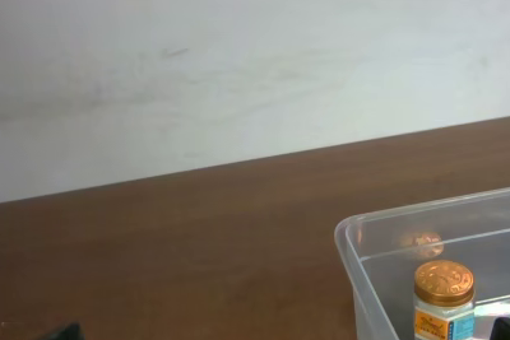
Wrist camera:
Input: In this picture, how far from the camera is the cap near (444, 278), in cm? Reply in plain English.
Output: The camera sees the cap near (444, 278) at a depth of 28.2 cm.
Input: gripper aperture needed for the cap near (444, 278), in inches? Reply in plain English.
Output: To fit around the cap near (444, 278), the fingers should spread 1.5 in.
